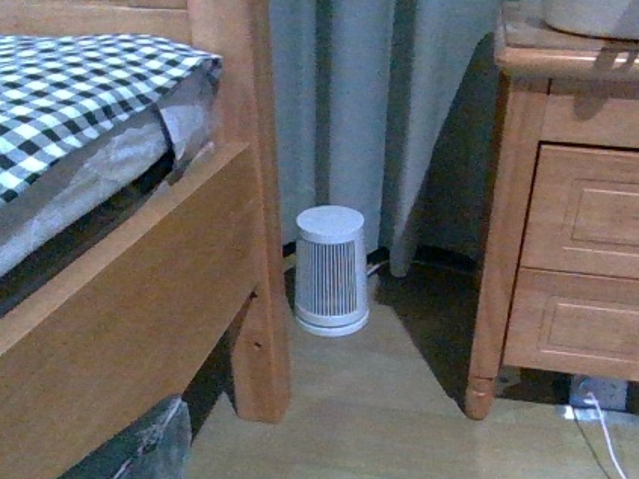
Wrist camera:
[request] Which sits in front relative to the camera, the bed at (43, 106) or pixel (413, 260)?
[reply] the bed at (43, 106)
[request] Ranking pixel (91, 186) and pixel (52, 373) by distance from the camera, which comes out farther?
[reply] pixel (91, 186)
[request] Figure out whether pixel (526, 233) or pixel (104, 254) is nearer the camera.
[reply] pixel (104, 254)
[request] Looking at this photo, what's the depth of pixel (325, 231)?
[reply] 93.3 cm
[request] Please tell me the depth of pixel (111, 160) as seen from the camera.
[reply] 42.8 cm
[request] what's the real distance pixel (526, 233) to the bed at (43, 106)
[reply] 48.9 cm
